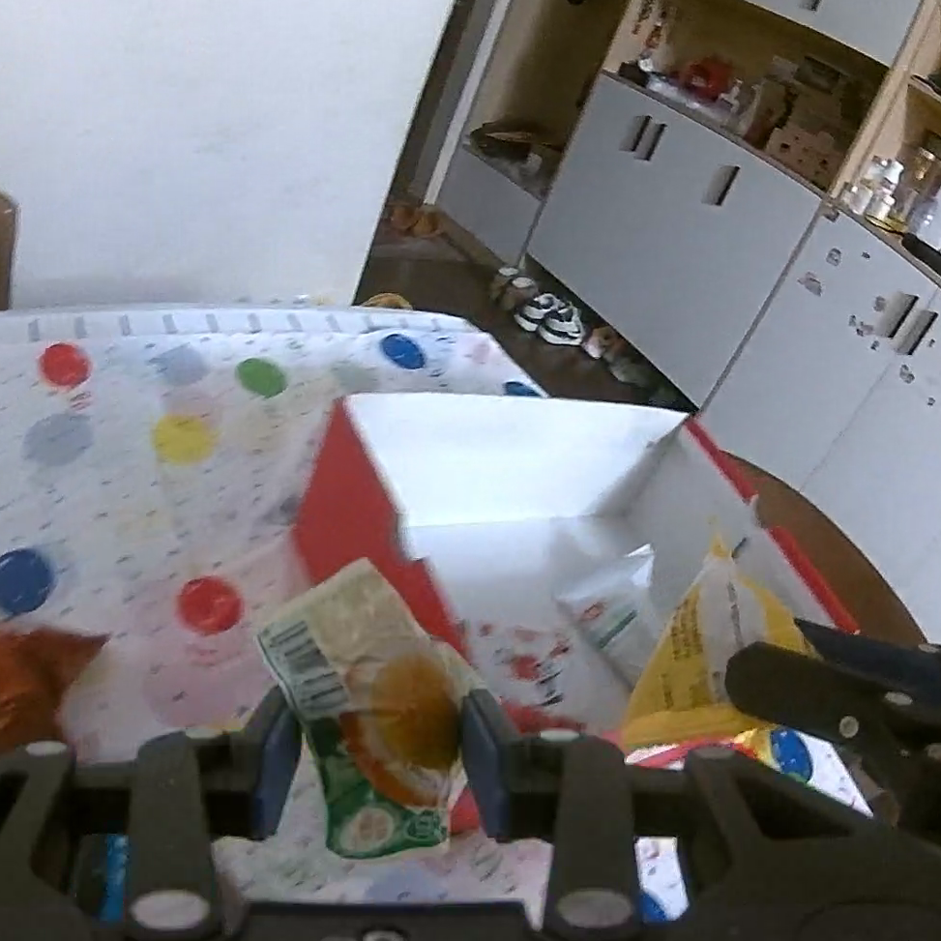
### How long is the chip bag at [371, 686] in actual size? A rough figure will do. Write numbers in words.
six centimetres

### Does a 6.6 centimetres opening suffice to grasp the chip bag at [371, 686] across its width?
yes

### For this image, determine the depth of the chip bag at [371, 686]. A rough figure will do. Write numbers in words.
fifteen centimetres

